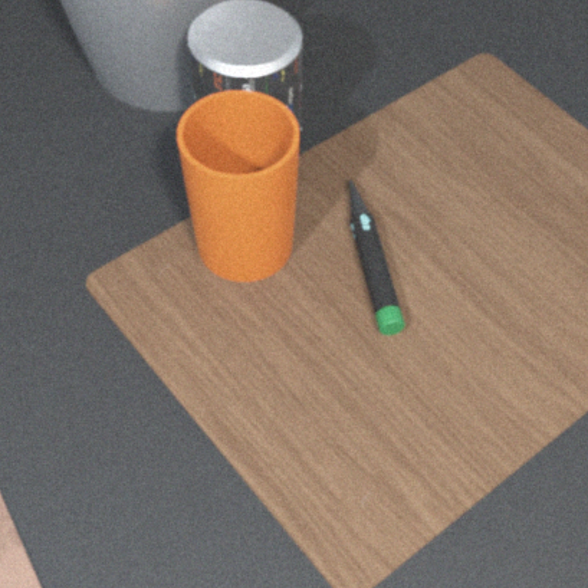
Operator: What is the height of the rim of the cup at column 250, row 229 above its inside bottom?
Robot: 3.9 in.
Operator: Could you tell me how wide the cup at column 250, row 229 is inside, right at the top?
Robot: 2.6 in.
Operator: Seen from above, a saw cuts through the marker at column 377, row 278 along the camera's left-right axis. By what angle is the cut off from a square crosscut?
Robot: 11 degrees.
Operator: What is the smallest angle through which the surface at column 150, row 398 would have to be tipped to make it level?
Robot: 0 degrees.
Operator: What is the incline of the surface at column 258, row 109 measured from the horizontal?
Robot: 89 degrees.
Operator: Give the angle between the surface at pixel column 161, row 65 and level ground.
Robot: 80 degrees.
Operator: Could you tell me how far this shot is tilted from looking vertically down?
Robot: 35 degrees.
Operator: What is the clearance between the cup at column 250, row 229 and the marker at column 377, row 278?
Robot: 1.6 in.
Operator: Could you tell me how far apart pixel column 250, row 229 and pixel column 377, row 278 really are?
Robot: 3.6 in.
